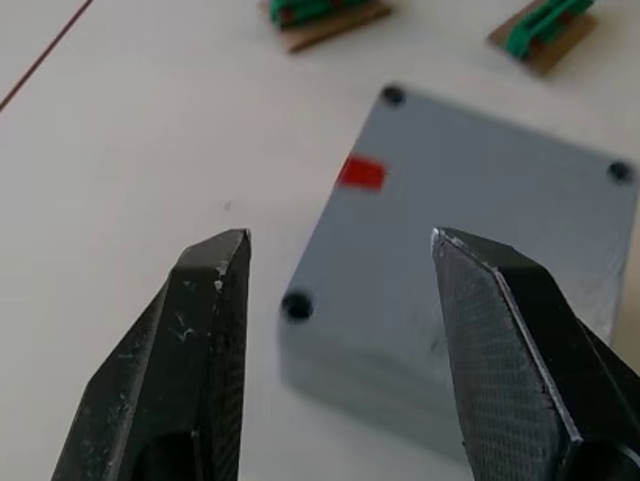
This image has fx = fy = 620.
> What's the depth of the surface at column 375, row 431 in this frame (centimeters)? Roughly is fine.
About 18 centimeters from the camera.
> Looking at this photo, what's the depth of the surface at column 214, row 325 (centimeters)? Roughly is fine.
Looks like 7 centimeters.
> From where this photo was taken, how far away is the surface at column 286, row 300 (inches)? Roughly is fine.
Roughly 6 inches from the viewpoint.
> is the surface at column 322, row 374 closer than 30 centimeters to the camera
Yes
